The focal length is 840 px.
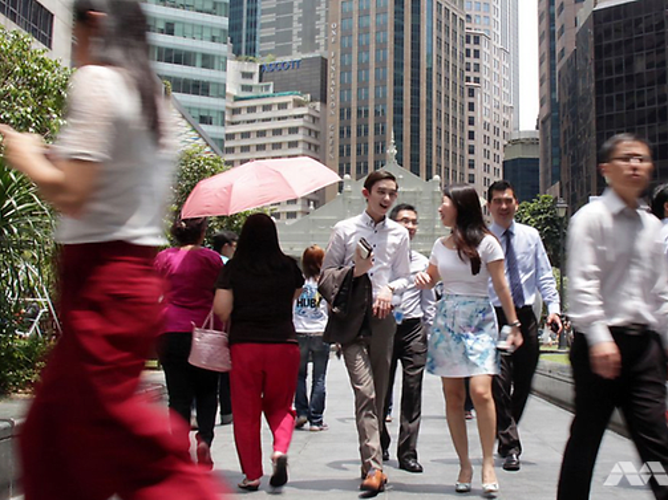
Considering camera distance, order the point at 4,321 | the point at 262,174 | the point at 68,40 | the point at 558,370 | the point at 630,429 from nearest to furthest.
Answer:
the point at 630,429, the point at 262,174, the point at 4,321, the point at 558,370, the point at 68,40

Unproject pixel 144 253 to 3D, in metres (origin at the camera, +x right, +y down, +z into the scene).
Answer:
(-0.54, 0.01, 2.42)

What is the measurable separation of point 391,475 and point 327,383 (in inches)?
393

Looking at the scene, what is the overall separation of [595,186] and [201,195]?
243 feet

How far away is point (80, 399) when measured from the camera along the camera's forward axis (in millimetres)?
2216

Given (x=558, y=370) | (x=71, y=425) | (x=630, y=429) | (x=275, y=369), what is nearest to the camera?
(x=71, y=425)

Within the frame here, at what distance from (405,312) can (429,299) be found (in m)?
1.96

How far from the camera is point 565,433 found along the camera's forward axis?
818 cm

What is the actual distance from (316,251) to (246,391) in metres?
4.01

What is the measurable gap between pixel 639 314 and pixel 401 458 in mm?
2970

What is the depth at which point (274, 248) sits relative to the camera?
5520 mm

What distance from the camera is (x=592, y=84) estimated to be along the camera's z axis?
254 feet

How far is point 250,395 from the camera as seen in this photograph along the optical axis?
5230 mm

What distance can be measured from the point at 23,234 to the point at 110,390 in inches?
262

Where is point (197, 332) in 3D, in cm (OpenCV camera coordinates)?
(-88, 53, 541)

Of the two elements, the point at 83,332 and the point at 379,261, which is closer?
the point at 83,332

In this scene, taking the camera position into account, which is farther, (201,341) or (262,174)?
(262,174)

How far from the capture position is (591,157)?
77.1 metres

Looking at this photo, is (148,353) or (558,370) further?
(558,370)

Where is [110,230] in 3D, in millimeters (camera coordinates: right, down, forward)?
(-628, -56, 2375)

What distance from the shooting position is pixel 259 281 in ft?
17.6

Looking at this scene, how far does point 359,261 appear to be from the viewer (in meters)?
5.40

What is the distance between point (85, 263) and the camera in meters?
2.34
